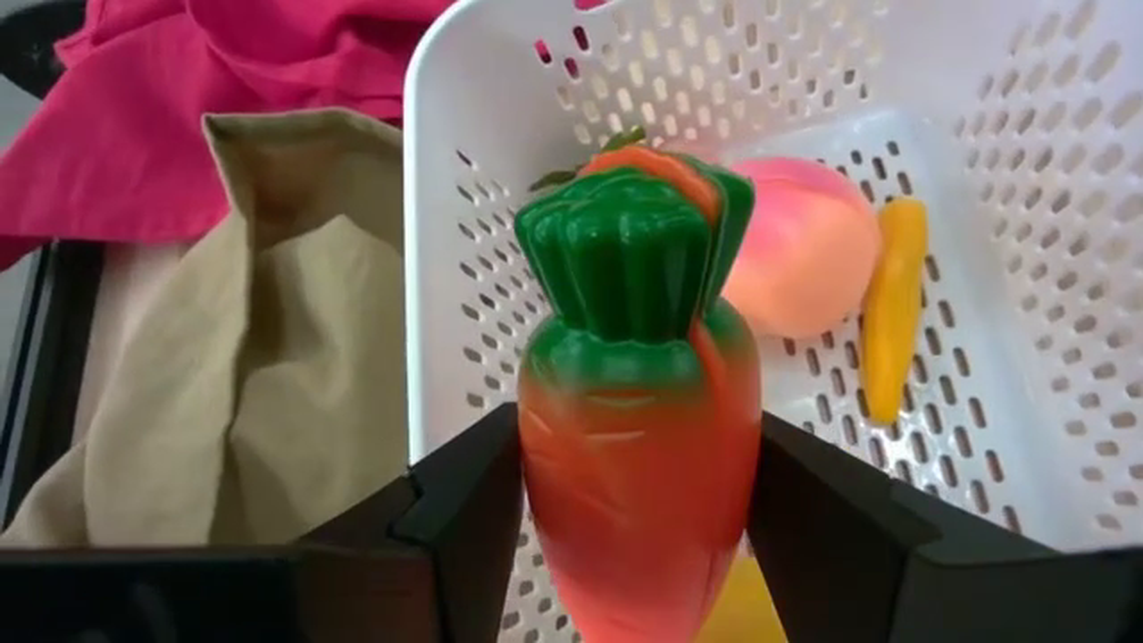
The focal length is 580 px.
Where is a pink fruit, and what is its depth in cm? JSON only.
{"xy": [797, 250], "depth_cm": 14.6}
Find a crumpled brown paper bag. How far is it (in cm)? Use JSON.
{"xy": [268, 358], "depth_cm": 18.0}
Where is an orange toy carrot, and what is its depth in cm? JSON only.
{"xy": [636, 445], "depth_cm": 8.6}
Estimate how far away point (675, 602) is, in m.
0.097
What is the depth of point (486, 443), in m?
0.085
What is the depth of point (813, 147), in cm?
18.9
